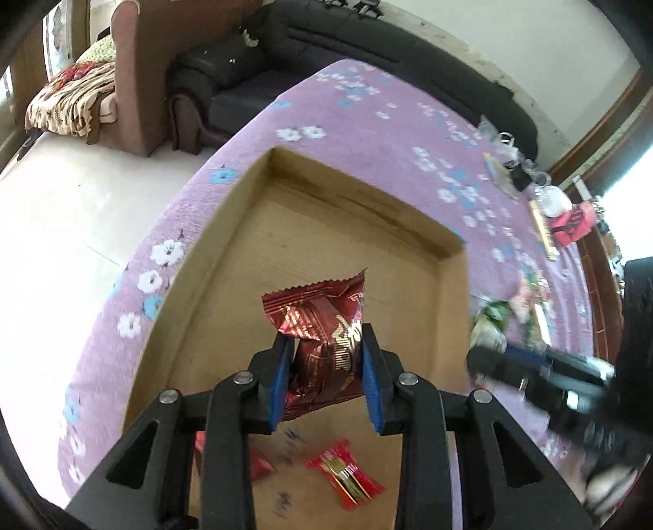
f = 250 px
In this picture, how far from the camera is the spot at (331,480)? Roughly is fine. 12 cm
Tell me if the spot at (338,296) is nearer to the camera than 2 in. nope
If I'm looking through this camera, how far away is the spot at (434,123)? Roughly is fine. 41 cm
